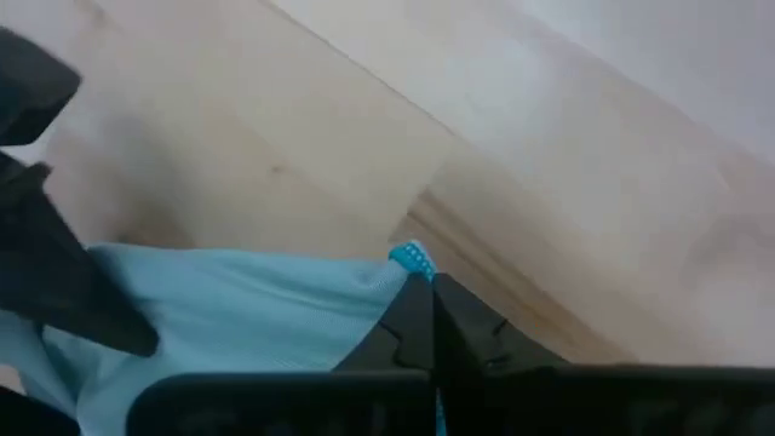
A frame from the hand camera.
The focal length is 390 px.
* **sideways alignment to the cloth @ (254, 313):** Left by 61 mm
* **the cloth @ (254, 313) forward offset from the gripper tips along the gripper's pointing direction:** 29 mm
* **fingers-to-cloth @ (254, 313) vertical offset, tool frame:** Down by 28 mm
